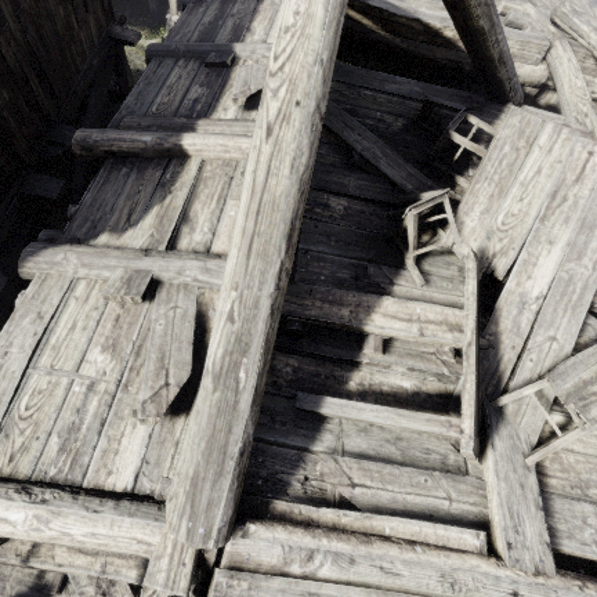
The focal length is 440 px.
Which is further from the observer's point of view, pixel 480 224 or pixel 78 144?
pixel 78 144

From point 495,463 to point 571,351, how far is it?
1277mm

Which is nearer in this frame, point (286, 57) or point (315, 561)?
point (286, 57)

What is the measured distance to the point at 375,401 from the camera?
412 centimetres

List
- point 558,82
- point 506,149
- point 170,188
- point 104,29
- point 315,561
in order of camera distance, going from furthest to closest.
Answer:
point 104,29, point 558,82, point 170,188, point 506,149, point 315,561

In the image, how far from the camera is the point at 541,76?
8098 millimetres

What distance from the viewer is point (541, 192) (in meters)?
4.46

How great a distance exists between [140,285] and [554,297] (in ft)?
13.2

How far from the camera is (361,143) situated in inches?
204

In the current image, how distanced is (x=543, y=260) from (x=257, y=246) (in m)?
3.02

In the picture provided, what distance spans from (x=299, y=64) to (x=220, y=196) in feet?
8.03

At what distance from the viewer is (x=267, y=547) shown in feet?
10.8

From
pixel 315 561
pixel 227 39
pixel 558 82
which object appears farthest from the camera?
pixel 558 82

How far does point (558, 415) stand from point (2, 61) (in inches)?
346

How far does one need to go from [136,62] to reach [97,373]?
667 inches

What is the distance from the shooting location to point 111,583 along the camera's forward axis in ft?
18.3

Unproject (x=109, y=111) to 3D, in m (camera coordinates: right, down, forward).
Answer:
(-4.83, -4.82, 11.07)

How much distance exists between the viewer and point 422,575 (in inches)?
131

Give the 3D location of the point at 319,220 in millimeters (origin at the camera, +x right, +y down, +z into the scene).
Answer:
(232, -854, 4712)

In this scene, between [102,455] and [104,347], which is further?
[104,347]

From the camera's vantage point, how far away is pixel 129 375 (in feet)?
13.3

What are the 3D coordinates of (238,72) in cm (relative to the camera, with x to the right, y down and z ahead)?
(-87, -329, 622)

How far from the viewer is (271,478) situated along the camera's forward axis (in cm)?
371
